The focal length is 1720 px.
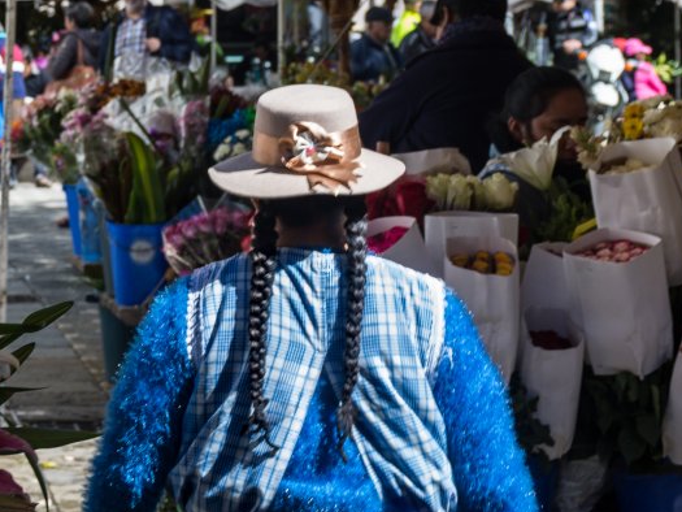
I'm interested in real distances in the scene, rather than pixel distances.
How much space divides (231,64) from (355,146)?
884 inches

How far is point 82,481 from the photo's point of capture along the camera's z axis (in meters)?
6.56

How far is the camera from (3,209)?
8112 millimetres

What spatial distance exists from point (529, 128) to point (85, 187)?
14.8 feet

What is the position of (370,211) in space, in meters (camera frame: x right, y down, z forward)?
(0.09, -0.14, 5.20)

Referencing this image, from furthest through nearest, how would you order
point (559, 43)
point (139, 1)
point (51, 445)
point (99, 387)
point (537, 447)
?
point (559, 43) → point (139, 1) → point (99, 387) → point (537, 447) → point (51, 445)

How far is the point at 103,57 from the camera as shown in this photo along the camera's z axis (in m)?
14.9

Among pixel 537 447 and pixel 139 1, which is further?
pixel 139 1

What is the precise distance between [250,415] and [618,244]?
217 centimetres

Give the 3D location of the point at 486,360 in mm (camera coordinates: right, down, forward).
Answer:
(259, 186, 3077)

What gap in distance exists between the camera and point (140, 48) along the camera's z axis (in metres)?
13.5

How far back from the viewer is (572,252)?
15.9 ft

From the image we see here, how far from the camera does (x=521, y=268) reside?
4.98 metres

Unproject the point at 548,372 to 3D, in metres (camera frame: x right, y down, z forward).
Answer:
(0.57, 0.32, 4.74)

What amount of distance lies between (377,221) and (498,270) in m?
0.39

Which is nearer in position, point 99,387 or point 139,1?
point 99,387

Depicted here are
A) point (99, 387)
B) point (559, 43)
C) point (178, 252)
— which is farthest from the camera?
point (559, 43)

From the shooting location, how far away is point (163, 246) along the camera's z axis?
7179mm

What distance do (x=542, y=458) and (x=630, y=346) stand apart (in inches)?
15.7

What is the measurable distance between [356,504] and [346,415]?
0.49ft

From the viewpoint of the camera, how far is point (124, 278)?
7531 mm

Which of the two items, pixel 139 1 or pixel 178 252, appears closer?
pixel 178 252

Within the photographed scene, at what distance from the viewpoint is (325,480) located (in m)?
2.93
